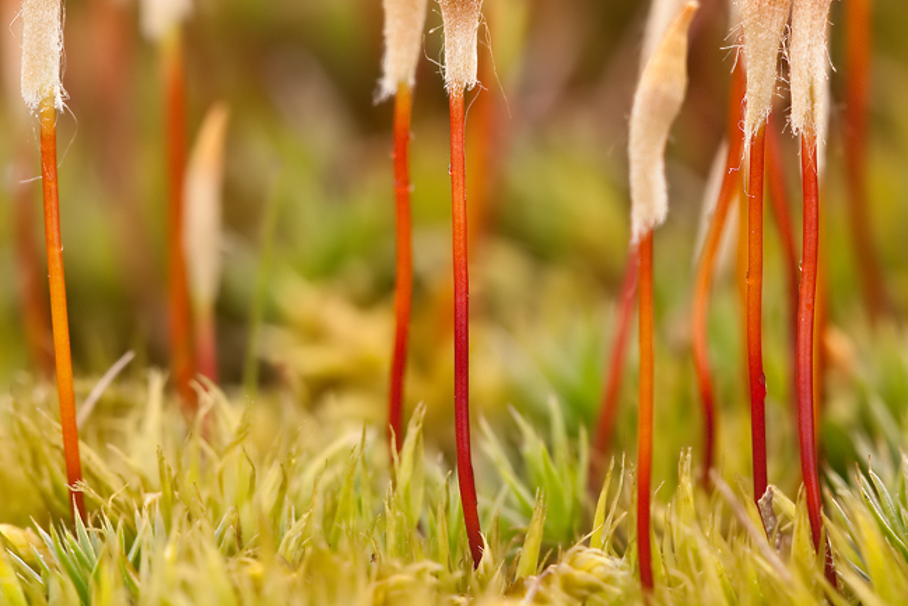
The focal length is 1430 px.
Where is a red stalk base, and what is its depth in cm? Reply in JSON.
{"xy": [463, 325], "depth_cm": 4.6}
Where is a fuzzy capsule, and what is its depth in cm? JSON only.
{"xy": [816, 16], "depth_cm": 4.4}
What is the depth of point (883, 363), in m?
0.062
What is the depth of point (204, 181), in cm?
5.7
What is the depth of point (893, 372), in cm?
6.1
